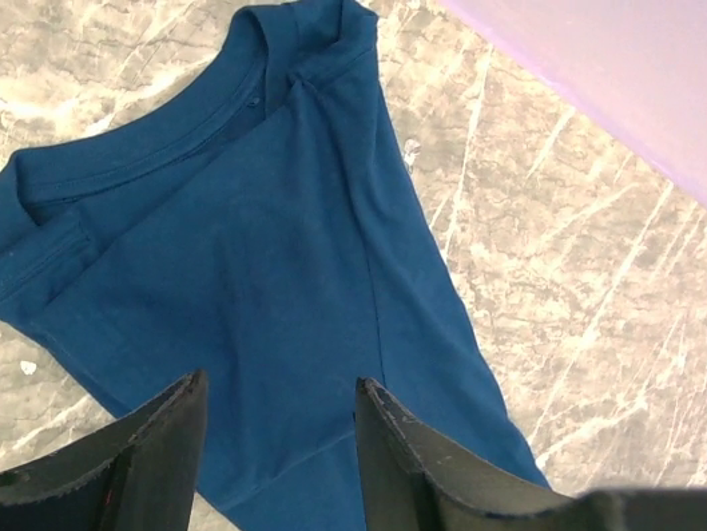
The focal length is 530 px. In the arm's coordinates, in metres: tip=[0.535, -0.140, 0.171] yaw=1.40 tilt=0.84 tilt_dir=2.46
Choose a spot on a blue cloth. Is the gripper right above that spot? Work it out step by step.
Blue cloth: at (238, 234)
Spot straight below the gripper: (158, 314)
Offset right in the image ≈ 0.044 m
Offset up in the image ≈ 0.042 m
Image right, in the arm's axes = (cos(yaw), sin(yaw)) = (cos(1.40), sin(1.40)) = (0.170, 0.985)
Image up, in the arm's axes = (-sin(yaw), cos(yaw)) = (-0.985, 0.170)
Move = offset right * image right + offset up * image up = 0.044 * (0.170, 0.985) + 0.042 * (-0.985, 0.170) = (-0.034, 0.050) m
Goal = tip + move = (0.535, -0.140) + (-0.034, 0.050) = (0.501, -0.090) m
Length of the move = sqrt((-0.034)^2 + 0.050^2) = 0.060 m
Lined up (within 0.02 m)? 0.060 >= 0.02, so no
